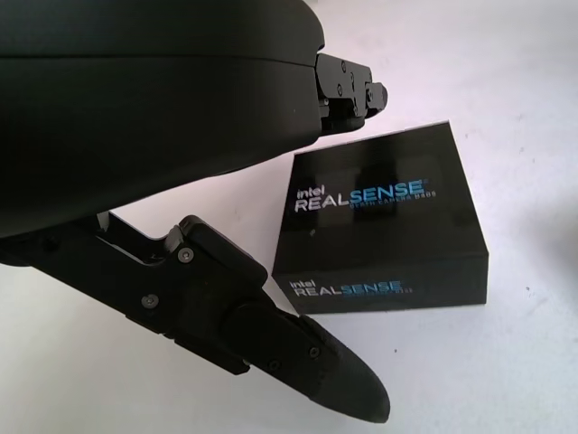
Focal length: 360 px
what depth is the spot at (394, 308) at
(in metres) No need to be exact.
0.17 metres
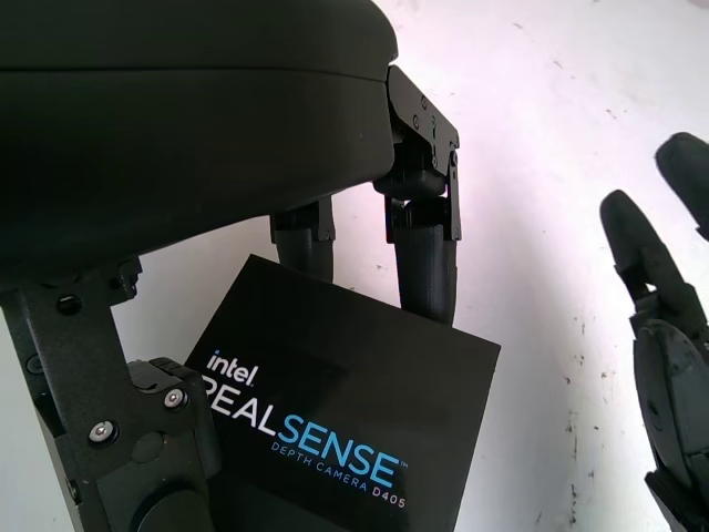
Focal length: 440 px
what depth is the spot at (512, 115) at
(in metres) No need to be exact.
0.34 metres
